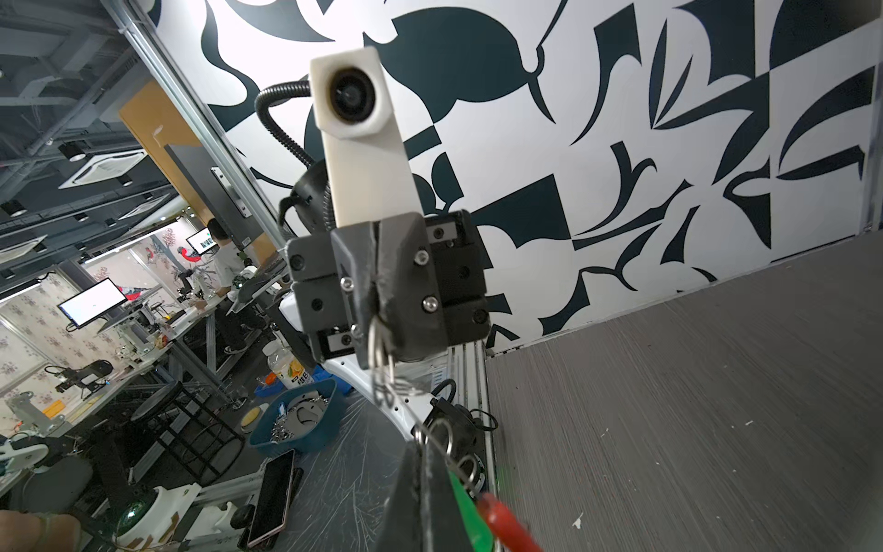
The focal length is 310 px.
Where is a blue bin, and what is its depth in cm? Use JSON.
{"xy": [320, 435], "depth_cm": 70.5}
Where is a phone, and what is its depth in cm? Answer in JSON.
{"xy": [271, 512], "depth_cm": 60.6}
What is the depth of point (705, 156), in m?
0.538
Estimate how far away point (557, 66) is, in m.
0.499
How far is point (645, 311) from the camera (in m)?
0.597
